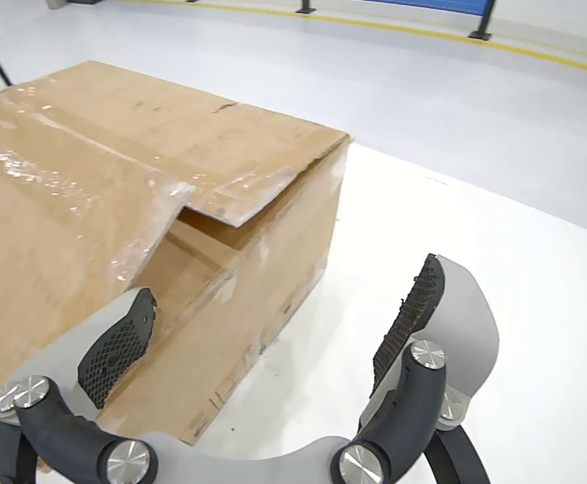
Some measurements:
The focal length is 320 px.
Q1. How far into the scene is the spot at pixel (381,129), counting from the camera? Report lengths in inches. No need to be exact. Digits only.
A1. 65

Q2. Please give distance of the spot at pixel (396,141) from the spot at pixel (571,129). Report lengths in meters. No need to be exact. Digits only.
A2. 0.91

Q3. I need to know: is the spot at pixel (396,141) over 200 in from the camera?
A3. No.

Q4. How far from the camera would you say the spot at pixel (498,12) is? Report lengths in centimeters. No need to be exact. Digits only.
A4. 221

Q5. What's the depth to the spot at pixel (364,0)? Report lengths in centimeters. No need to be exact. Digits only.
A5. 257

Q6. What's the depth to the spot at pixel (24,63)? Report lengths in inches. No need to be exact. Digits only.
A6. 94

